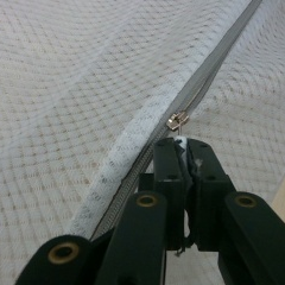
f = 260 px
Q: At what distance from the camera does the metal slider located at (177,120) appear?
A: 13.8cm
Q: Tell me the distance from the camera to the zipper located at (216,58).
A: 16.4cm
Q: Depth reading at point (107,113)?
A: 15.9cm
